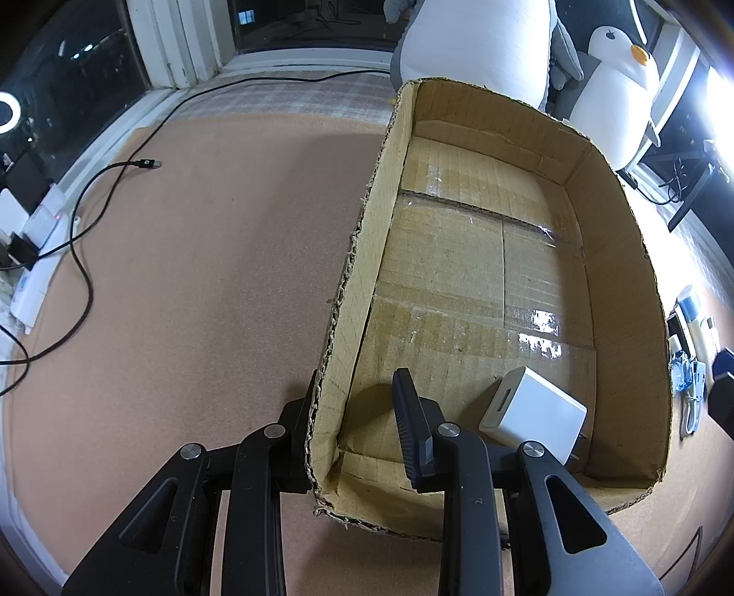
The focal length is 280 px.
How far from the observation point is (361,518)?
6.5 centimetres

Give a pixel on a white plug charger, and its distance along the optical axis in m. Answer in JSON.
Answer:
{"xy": [532, 415], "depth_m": 0.102}

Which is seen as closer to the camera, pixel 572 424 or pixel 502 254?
pixel 572 424

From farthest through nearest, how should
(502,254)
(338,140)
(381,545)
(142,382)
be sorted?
1. (338,140)
2. (502,254)
3. (142,382)
4. (381,545)

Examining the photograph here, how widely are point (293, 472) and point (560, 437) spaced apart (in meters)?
0.116

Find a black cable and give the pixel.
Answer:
(82,229)

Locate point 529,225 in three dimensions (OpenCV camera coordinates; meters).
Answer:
(0.123, -0.059, 0.177)

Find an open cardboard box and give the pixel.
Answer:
(362, 274)

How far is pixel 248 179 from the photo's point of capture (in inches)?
7.56

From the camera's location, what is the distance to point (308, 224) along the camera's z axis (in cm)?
17.5

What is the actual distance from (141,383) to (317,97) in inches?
12.74

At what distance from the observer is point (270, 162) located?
20.1 centimetres

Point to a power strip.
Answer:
(30,293)

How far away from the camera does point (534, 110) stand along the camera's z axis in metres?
0.156

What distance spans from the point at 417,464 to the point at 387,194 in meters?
0.127

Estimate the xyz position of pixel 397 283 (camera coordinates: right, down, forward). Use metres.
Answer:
(0.019, -0.012, 0.153)

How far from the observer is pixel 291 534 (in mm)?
103

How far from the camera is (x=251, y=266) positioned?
162mm

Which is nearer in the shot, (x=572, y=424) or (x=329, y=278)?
(x=572, y=424)

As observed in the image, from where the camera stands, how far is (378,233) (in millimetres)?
135

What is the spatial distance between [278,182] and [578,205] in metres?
0.249
